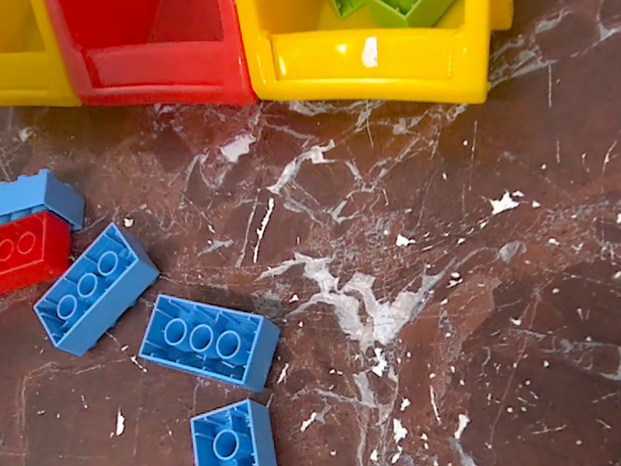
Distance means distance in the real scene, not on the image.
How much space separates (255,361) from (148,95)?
16.6 centimetres

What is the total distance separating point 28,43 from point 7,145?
0.248 ft

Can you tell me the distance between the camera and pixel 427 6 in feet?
1.08

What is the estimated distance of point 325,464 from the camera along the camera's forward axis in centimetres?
27.8

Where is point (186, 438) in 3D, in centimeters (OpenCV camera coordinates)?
(-6.3, 10.0, 31.3)

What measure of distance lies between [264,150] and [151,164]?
3.04 inches

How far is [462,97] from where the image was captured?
293mm

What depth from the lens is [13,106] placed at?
0.43m

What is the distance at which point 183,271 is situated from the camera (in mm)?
356

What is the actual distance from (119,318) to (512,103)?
238mm

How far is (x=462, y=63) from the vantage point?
0.939 ft

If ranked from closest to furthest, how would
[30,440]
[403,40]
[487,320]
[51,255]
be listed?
1. [487,320]
2. [403,40]
3. [30,440]
4. [51,255]

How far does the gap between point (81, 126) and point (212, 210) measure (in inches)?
5.09

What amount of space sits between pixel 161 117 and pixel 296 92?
117 millimetres

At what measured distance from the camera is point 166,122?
0.41 m

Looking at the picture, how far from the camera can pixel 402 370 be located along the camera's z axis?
281 millimetres

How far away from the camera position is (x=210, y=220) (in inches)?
14.28

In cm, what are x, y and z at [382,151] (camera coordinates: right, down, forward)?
(3.8, -3.7, 33.4)

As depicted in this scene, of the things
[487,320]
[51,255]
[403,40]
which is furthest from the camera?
[51,255]

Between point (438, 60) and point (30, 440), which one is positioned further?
point (30, 440)

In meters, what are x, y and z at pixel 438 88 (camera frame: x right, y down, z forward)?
(0.059, -0.059, 0.295)

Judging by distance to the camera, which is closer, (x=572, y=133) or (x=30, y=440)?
(x=572, y=133)

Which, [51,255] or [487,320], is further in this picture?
[51,255]
